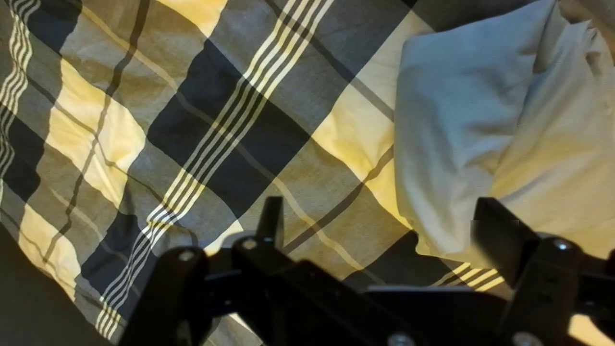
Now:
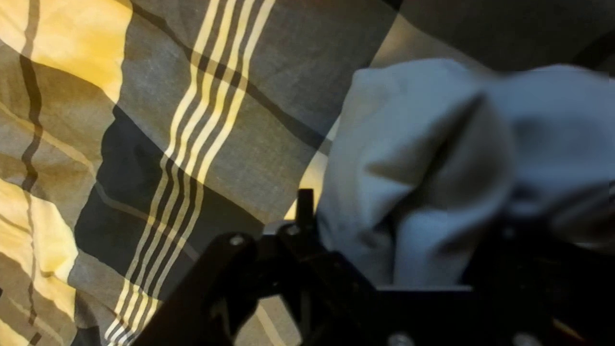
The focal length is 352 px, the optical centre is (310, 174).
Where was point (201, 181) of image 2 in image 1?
[266, 97]
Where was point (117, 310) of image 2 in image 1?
[167, 195]
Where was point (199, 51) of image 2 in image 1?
[285, 11]
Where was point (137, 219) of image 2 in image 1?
[204, 123]
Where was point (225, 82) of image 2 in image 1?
[297, 34]
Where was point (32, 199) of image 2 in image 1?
[112, 102]
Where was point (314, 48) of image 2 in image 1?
[359, 22]
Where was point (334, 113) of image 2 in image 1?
[363, 61]
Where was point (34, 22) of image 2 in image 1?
out of view
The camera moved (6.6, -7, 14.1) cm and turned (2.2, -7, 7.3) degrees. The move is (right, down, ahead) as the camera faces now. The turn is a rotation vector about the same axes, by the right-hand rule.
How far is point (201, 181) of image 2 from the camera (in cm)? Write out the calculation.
Match in image 1: (266, 97)
Lens distortion: small
Corrected for the turn = (266, 97) rotated by (-2.2, 7, -7.3) degrees = (301, 115)
Shift in x = 301 − 201 = 100 px
Pixels from centre = 301 − 310 = -9 px
Depth = (focal length × move right − pixels from centre × move ahead) ÷ shift = (352 × 6.6 − (-9) × 14.1) ÷ 100 = (2323.2 − (-126.9)) ÷ 100 = 2450.1 ÷ 100 = 24.5 cm
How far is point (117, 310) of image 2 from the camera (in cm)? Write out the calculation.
Match in image 1: (167, 195)
Lens distortion: small
Corrected for the turn = (167, 195) rotated by (-2.2, 7, -7.3) degrees = (219, 222)
Shift in x = 219 − 117 = 102 px
Pixels from centre = 219 − 310 = -91 px
Depth = (focal length × move right − pixels from centre × move ahead) ÷ shift = (352 × 6.6 − (-91) × 14.1) ÷ 102 = (2323.2 − (-1283.1)) ÷ 102 = 3606.3 ÷ 102 = 35.4 cm
